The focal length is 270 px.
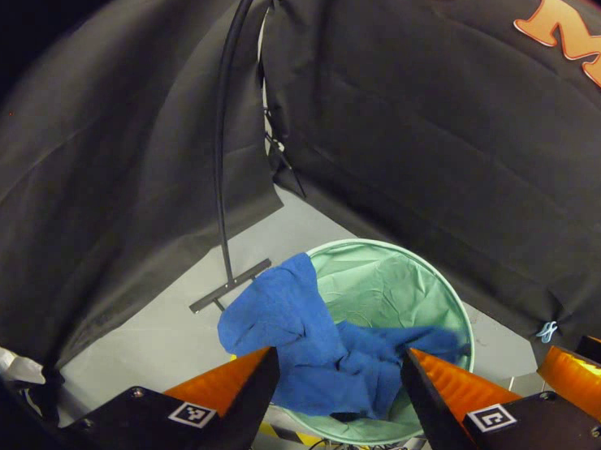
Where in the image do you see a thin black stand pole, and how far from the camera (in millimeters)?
(218,151), 421 millimeters

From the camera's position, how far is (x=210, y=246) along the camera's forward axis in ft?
3.16

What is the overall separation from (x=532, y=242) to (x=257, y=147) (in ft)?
3.46

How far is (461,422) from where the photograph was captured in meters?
0.06

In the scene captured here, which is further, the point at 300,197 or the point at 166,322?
the point at 300,197

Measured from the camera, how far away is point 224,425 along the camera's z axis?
6.9cm

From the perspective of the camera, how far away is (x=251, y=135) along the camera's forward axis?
0.85 metres

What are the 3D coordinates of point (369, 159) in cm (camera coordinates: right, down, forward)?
(22.1, -25.3, 82.0)

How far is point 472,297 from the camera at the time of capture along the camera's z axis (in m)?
0.92

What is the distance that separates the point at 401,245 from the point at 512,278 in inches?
19.91

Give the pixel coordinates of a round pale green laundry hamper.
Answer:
[412, 280]

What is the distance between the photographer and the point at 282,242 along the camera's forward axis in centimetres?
102.7

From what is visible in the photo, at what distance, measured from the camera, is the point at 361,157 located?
2.736 ft

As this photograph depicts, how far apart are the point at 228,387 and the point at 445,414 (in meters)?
0.10

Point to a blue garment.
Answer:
(314,345)

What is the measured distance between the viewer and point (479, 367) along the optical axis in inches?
29.12

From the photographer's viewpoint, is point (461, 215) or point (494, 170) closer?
point (494, 170)

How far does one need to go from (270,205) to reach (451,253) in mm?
773

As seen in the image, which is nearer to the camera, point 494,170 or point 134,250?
point 494,170

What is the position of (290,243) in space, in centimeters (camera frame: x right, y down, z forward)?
(-4.1, 8.3, 102.5)
